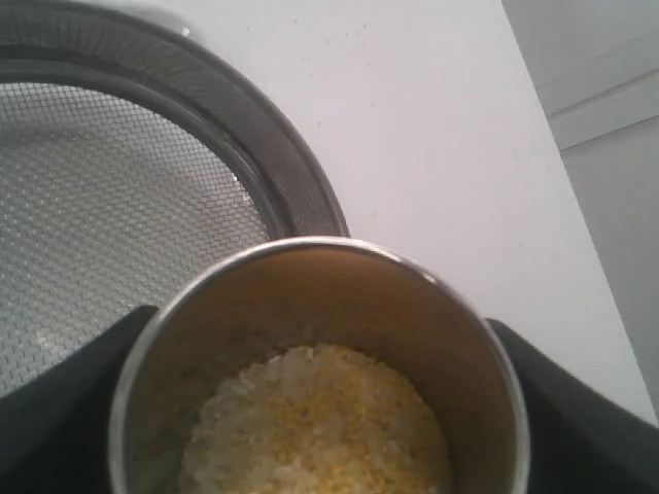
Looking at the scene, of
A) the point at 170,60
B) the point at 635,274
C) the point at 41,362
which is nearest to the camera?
the point at 41,362

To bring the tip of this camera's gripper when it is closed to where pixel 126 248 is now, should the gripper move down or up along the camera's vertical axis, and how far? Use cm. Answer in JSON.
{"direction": "up", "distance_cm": 2.3}

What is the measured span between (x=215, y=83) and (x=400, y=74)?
7.87 inches

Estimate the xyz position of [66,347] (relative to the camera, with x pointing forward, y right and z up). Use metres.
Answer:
(0.202, -0.103, -0.048)

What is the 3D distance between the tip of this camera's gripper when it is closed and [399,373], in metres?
0.015

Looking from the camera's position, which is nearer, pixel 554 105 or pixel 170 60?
pixel 170 60

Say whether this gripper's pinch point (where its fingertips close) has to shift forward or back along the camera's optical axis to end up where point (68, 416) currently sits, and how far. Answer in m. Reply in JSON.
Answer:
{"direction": "back", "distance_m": 0.050}

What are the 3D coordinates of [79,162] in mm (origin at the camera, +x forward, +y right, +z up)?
(225, -109, 28)

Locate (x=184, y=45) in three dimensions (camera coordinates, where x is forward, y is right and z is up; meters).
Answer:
(0.214, -0.060, 0.075)

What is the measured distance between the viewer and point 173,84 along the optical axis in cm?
23.3

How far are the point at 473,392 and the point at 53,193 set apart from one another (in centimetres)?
19.1

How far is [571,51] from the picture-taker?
35.43 inches

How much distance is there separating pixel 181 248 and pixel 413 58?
10.17 inches

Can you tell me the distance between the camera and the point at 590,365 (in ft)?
1.329

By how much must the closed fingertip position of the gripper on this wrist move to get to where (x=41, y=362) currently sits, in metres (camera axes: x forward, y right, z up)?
(0.076, -0.111, -0.019)

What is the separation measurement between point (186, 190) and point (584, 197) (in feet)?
2.879

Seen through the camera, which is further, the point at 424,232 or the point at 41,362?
the point at 424,232

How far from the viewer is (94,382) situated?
3.01 inches

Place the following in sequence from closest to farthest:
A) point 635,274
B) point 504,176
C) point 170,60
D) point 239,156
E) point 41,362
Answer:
1. point 41,362
2. point 170,60
3. point 239,156
4. point 504,176
5. point 635,274

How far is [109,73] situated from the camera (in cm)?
22.7

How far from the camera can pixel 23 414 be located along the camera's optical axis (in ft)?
0.224

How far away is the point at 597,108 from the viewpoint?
0.893 m

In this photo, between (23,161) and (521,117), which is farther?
(521,117)

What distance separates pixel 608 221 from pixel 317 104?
784mm

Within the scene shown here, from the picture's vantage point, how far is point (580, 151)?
0.930 meters

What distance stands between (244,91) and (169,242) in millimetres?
78

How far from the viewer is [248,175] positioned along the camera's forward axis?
0.848 ft
